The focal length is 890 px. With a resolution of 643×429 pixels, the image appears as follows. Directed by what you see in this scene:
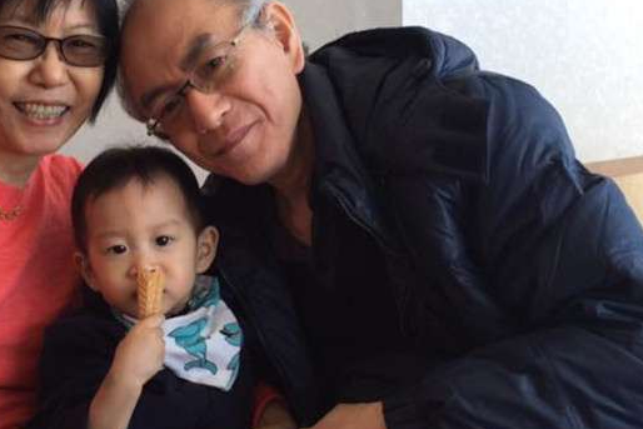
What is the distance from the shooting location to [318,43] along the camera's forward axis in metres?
2.58

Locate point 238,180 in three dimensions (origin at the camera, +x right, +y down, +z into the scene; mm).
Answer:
(-148, -60, 1570)

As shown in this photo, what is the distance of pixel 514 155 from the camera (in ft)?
4.37

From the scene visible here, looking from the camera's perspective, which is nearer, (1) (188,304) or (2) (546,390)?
(2) (546,390)

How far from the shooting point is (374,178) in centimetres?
140

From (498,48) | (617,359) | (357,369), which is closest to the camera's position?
(617,359)

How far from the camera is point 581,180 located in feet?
4.38

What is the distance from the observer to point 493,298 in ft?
4.52

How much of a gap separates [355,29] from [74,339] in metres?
1.50

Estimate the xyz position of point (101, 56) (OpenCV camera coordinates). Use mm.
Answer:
(-367, -263, 1449)

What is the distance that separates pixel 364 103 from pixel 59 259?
1.99 feet

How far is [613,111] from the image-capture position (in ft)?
11.3

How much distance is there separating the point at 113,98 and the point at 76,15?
113 cm

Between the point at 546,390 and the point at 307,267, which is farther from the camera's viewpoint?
the point at 307,267

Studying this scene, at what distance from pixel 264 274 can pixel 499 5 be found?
1760 millimetres

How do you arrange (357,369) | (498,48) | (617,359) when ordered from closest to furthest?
(617,359)
(357,369)
(498,48)

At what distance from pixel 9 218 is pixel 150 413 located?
1.35 ft

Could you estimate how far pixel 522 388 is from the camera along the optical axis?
4.16 feet

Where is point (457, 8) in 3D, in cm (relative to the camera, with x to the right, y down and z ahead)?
(43, -65, 282)

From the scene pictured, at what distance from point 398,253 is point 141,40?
54 cm

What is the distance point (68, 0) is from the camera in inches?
54.3

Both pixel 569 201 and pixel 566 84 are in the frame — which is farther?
pixel 566 84

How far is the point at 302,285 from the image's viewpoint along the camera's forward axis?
165 centimetres
